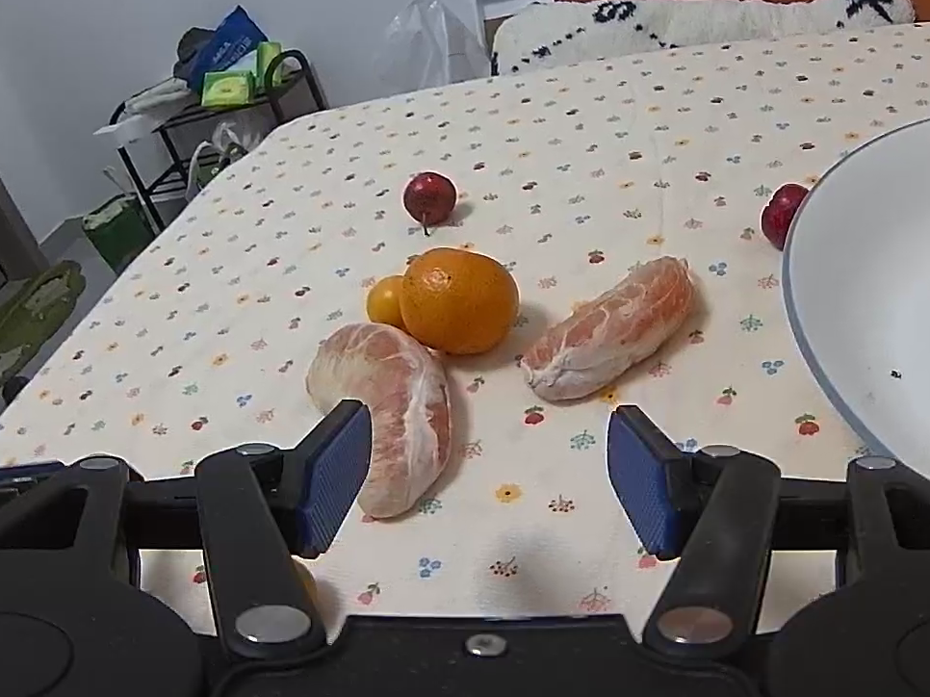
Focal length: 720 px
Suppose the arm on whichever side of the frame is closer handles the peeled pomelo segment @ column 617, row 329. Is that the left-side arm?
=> no
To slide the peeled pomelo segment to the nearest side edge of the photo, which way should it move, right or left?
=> right
